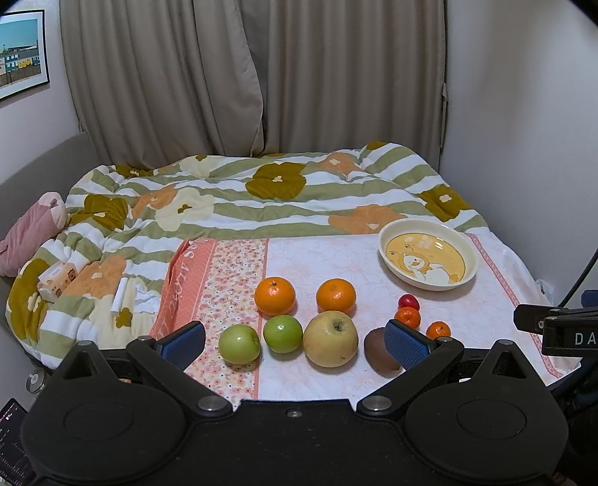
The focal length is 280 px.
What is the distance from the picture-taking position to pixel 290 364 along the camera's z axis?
0.347m

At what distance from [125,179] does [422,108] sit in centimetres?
166.5

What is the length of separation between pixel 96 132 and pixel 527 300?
2035 millimetres

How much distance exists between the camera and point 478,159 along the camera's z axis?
1052 millimetres

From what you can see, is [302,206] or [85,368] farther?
[302,206]

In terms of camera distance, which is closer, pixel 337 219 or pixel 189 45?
pixel 337 219

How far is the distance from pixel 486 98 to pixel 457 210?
60.3 centimetres

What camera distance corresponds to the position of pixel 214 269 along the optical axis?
0.497 meters

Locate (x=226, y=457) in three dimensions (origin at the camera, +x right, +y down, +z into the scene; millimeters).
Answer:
(-13, 39, 44)

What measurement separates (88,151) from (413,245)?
5.704ft

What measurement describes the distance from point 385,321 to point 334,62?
1313mm

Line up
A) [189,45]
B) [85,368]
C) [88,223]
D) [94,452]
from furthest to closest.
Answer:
[189,45], [88,223], [85,368], [94,452]

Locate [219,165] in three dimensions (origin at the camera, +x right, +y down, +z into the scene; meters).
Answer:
(-0.361, -0.462, 1.276)

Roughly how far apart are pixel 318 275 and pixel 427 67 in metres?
1.395

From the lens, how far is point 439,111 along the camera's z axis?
121.7cm

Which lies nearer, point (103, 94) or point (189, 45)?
point (189, 45)

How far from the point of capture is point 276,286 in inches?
15.53

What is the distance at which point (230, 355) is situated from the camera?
32.6cm

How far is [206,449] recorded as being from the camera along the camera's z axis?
0.045 meters

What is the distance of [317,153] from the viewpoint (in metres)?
1.425

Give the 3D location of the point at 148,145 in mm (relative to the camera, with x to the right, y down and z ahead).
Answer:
(-862, -679, 1387)

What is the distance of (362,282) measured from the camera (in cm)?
45.5

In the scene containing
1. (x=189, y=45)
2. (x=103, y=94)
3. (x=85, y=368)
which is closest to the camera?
(x=85, y=368)
